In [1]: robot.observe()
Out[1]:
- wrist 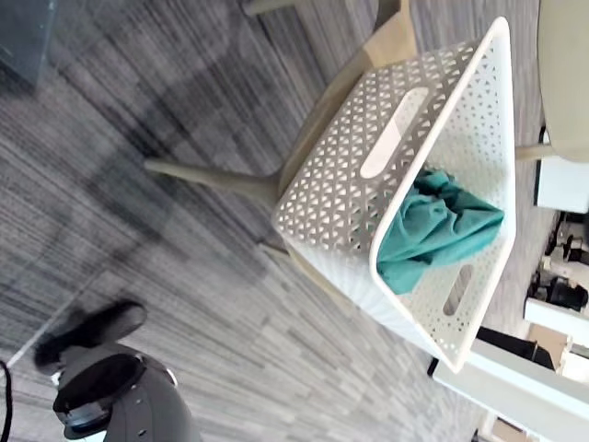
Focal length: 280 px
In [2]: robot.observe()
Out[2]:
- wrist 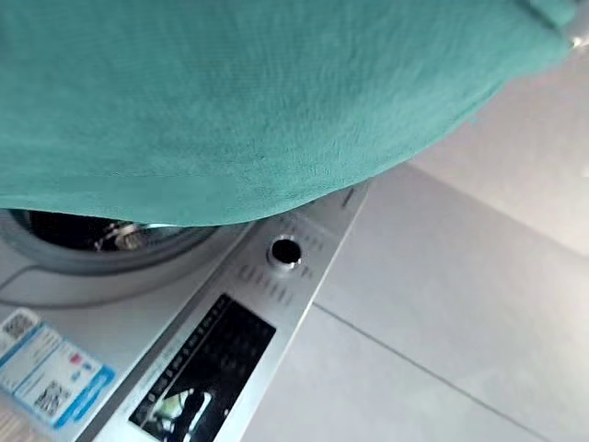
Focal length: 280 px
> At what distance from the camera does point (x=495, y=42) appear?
52 mm
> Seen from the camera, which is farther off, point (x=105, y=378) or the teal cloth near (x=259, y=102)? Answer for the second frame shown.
Point (x=105, y=378)
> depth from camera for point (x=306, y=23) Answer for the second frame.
45 mm
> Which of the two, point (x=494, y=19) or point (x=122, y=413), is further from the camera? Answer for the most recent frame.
Point (x=122, y=413)
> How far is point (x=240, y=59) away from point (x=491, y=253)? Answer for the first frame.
681 mm
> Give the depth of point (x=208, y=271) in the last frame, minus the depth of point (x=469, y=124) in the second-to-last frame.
-69 mm
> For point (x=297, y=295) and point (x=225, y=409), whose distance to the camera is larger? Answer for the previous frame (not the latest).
Point (x=297, y=295)
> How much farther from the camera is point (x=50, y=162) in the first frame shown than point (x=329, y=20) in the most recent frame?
447 mm
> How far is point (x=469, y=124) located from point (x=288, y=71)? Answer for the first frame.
503 mm
